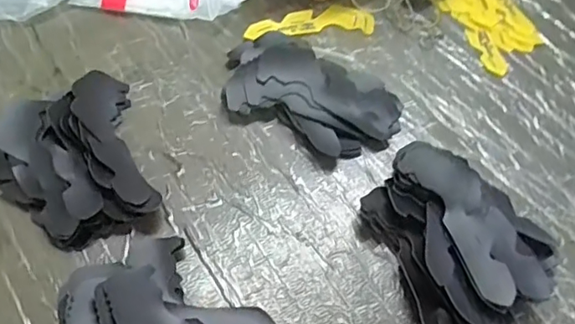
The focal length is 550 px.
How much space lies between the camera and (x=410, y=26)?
0.62 metres

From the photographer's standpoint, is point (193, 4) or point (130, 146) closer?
point (130, 146)

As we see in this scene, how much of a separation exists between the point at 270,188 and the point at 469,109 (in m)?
0.22

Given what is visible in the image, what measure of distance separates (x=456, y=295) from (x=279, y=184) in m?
0.17

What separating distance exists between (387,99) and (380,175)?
85mm

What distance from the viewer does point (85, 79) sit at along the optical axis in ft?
1.68

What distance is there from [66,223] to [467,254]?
31.6cm

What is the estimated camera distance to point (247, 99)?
0.52 metres

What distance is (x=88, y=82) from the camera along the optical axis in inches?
20.19

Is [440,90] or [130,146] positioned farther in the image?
[440,90]

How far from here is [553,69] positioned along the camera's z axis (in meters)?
0.58

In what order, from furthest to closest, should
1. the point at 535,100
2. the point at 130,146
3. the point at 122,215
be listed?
the point at 535,100 → the point at 130,146 → the point at 122,215

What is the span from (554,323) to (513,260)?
5.6cm

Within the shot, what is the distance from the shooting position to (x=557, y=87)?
1.868 ft

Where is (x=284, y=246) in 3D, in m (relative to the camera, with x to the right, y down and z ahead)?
(-0.002, 0.069, 0.449)

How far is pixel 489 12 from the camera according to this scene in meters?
0.63

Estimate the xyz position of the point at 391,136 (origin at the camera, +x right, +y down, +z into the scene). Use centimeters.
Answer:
(9.9, -2.4, 52.3)

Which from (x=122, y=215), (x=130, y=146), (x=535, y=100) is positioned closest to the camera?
(x=122, y=215)

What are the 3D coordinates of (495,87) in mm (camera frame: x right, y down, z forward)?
(215, -77, 567)

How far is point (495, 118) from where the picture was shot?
0.55 metres

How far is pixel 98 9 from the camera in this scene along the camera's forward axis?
59.7cm

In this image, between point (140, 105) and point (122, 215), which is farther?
point (140, 105)

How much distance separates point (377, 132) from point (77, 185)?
0.892 feet
